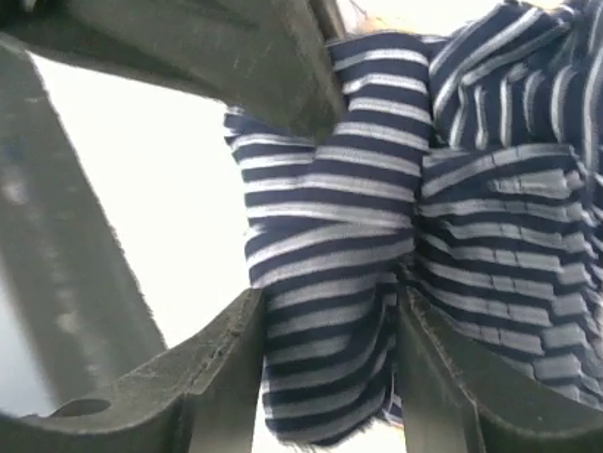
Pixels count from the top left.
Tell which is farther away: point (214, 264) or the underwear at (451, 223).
point (214, 264)
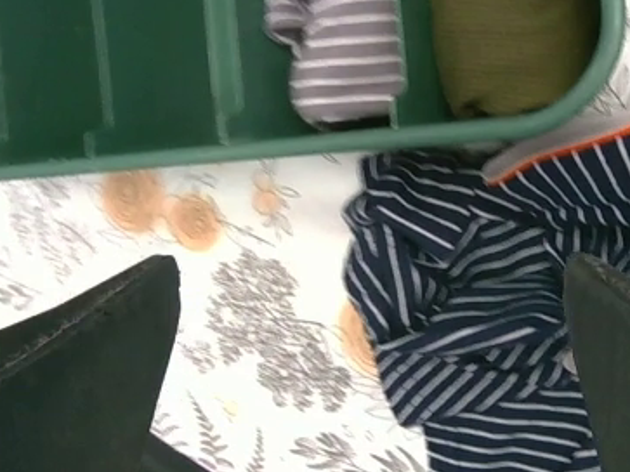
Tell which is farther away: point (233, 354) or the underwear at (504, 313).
point (233, 354)
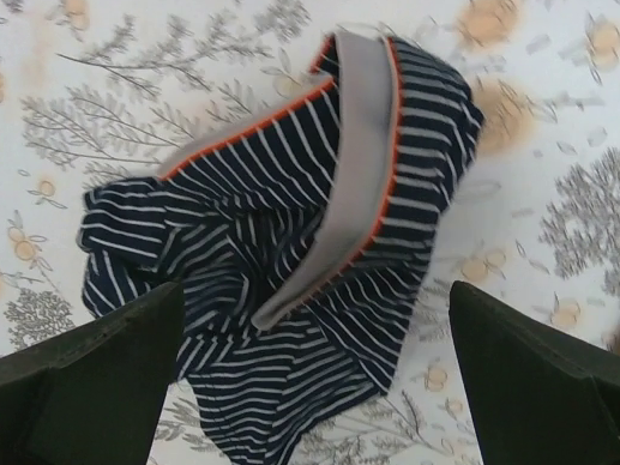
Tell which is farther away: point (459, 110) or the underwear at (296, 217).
underwear at (296, 217)
